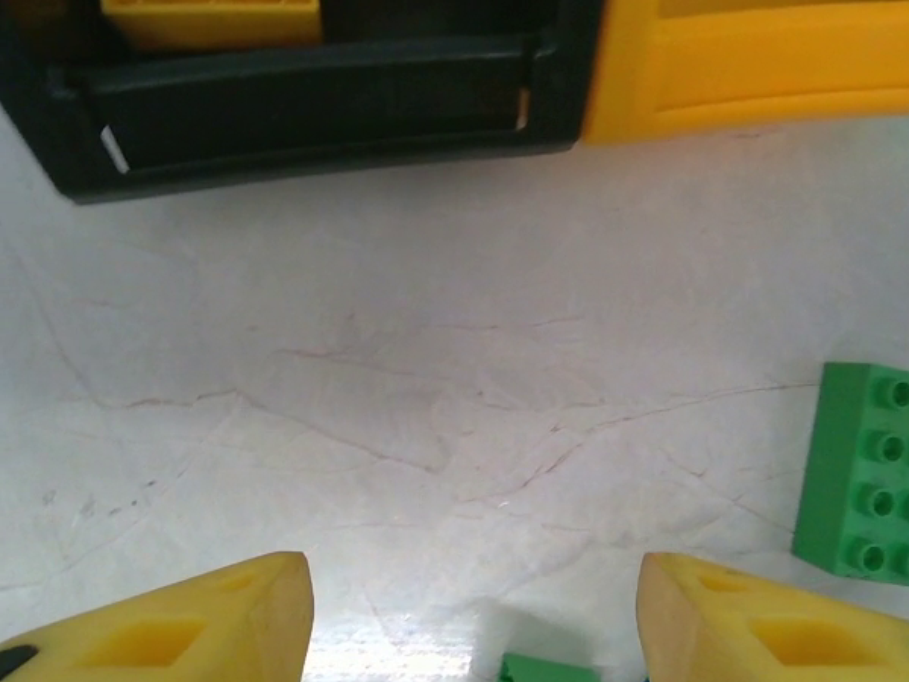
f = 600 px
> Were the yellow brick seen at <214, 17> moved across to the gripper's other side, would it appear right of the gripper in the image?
yes
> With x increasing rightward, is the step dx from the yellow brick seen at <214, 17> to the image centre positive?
yes
